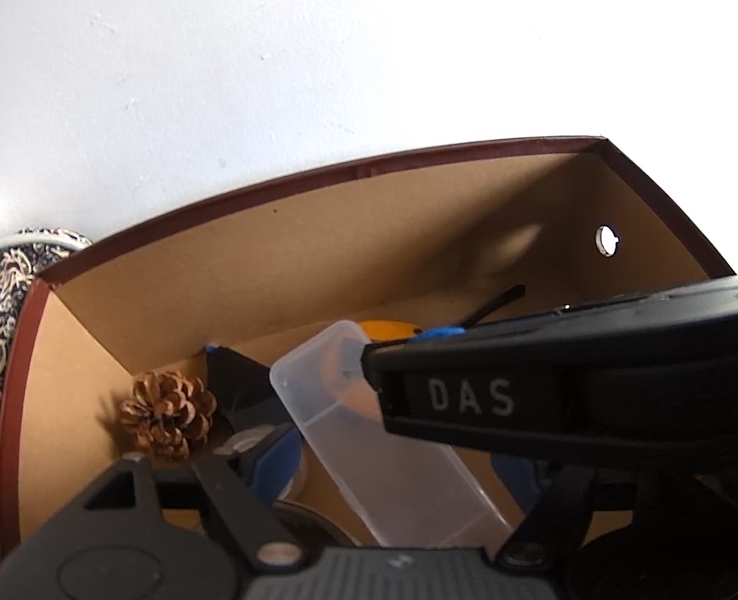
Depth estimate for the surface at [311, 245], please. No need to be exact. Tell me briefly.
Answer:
I'd estimate 22 centimetres.
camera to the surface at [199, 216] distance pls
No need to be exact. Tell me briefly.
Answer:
18 centimetres, roughly.
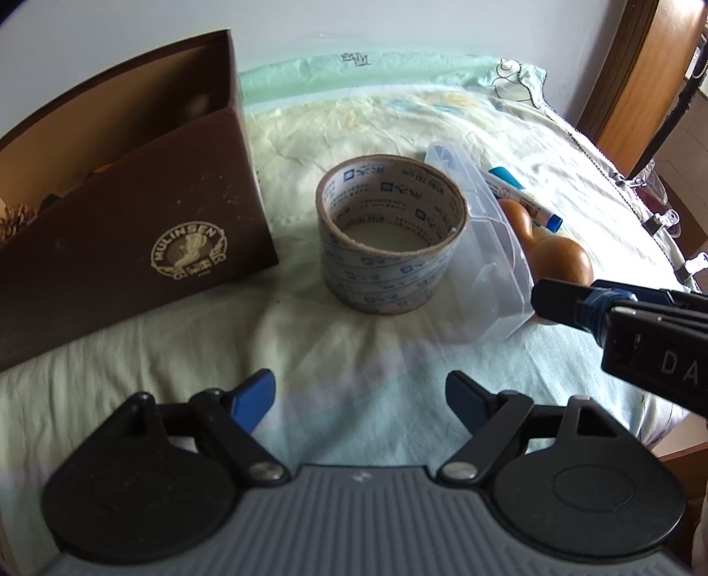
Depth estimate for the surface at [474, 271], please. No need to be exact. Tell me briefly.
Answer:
I'd estimate 18 centimetres.
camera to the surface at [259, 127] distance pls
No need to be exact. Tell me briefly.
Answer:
29 centimetres, roughly.
